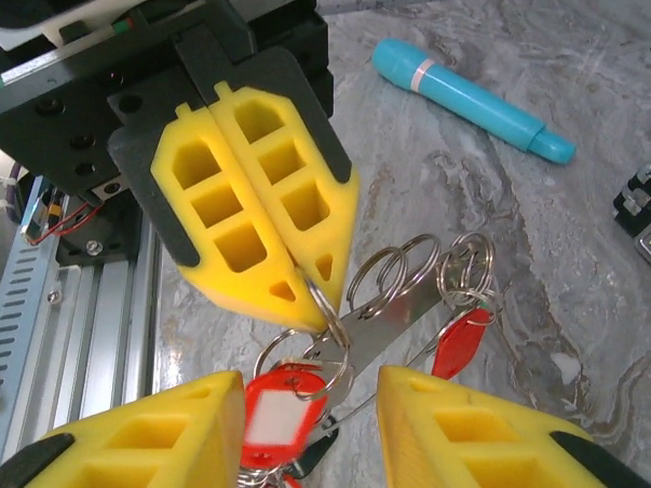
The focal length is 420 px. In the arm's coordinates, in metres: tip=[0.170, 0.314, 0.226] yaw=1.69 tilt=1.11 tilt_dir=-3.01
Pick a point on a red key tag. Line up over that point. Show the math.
Red key tag: at (280, 420)
Spot straight below the gripper: (314, 421)
Offset right in the image ~ -0.009 m
Offset up in the image ~ 0.001 m
Image right, in the arm's axes = (cos(yaw), sin(yaw)) = (cos(1.69), sin(1.69)) = (-0.119, 0.993)
Image up, in the arm's axes = (-sin(yaw), cos(yaw)) = (-0.993, -0.119)
Move = offset right * image right + offset up * image up = -0.009 * (-0.119, 0.993) + 0.001 * (-0.993, -0.119) = (0.000, -0.009) m
Target = tip + move = (0.170, 0.314) + (0.000, -0.009) = (0.170, 0.305) m
Distance to move = sqrt(0.000**2 + (-0.009)**2) = 0.009 m
Lined up to begin with (within 0.02 m)? 0.009 < 0.02, so yes
